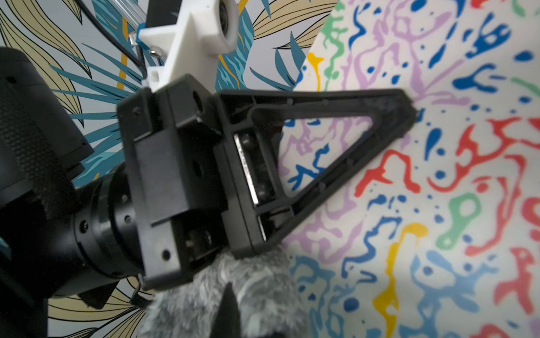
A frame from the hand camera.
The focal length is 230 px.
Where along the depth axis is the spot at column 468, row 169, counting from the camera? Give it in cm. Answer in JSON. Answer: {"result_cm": 9.2}
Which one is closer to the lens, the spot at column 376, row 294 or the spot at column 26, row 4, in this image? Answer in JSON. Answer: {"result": "spot at column 376, row 294"}
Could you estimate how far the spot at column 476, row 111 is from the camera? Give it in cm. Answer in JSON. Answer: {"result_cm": 9.4}
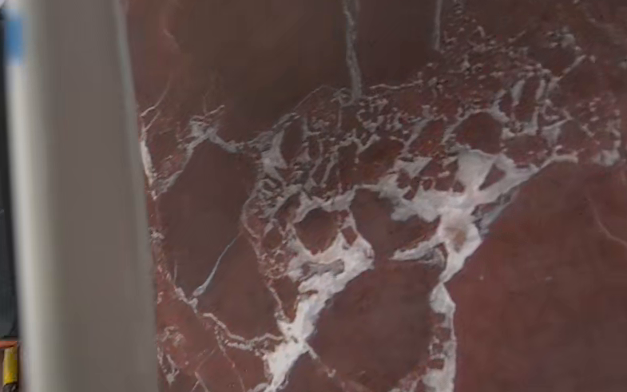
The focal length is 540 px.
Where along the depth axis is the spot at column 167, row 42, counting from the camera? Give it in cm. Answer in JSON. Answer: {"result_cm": 36.7}
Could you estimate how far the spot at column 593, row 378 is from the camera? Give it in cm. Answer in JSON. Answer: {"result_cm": 23.1}
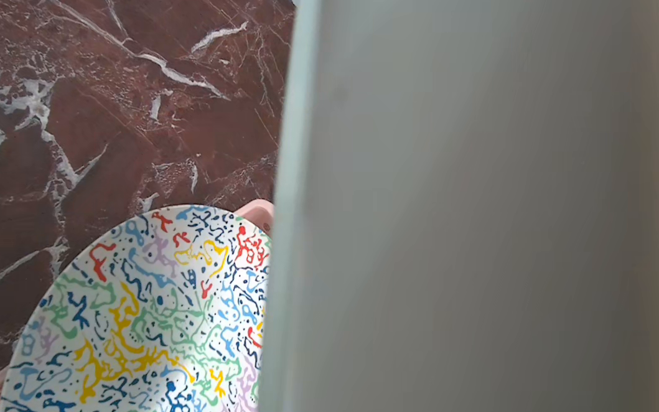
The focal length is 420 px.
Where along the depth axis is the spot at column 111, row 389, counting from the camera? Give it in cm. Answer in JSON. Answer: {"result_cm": 24.6}
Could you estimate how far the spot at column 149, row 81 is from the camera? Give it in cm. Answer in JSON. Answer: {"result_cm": 45.4}
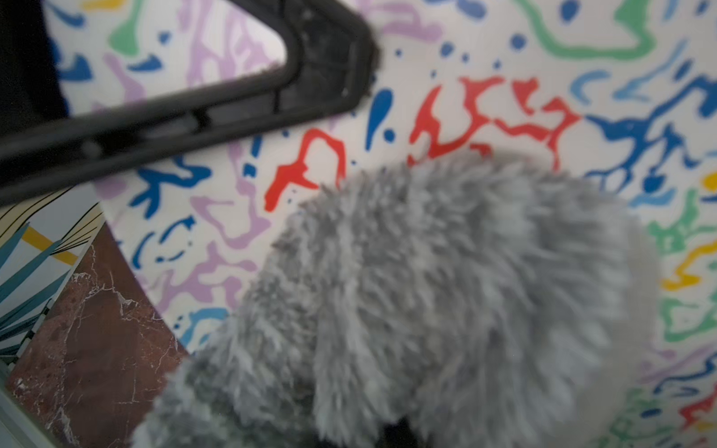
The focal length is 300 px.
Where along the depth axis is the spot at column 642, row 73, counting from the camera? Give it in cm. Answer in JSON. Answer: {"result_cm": 6.2}
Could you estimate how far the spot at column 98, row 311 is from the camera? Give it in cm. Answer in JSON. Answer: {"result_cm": 37.0}
